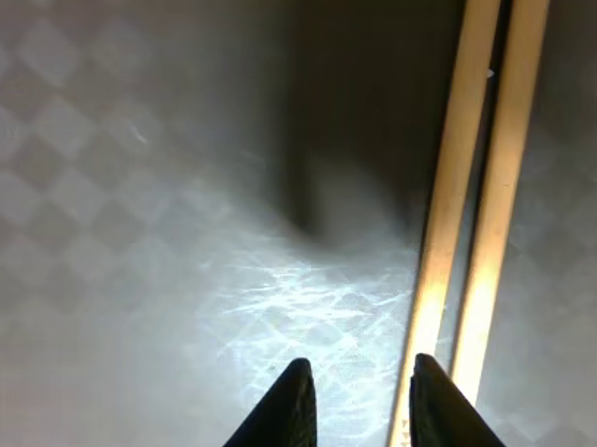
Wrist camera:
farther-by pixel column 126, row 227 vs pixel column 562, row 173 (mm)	21
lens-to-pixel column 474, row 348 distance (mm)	128
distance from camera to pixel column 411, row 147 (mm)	115
